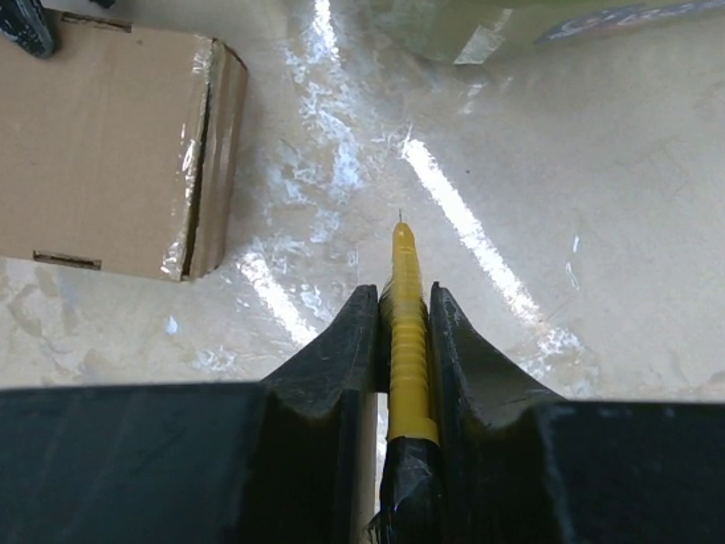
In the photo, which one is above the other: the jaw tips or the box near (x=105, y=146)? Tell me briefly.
The box near (x=105, y=146) appears above the jaw tips in the photo.

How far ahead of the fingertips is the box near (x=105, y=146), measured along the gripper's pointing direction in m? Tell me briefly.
About 0.094 meters.

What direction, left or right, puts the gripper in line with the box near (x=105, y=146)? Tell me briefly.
Should be left.

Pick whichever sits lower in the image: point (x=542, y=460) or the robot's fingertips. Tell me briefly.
In the image, point (x=542, y=460) appears lower than the robot's fingertips.

